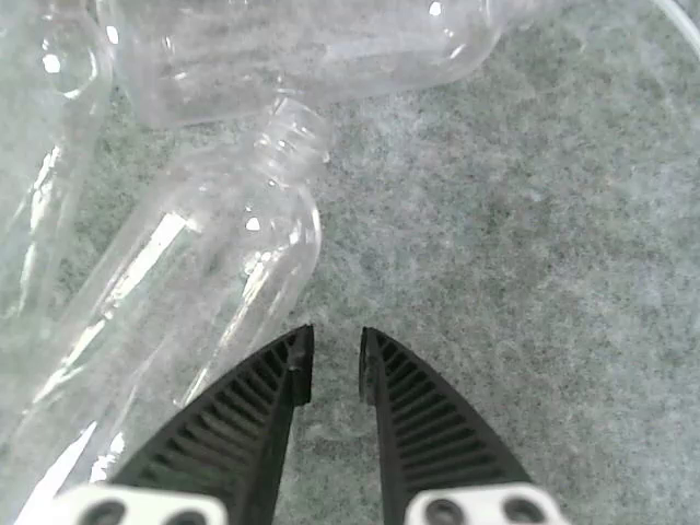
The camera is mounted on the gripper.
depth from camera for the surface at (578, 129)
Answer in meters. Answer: 0.147
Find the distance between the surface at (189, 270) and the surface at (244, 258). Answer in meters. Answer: 0.015
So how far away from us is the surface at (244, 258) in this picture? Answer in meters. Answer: 0.137
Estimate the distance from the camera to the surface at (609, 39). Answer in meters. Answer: 0.150
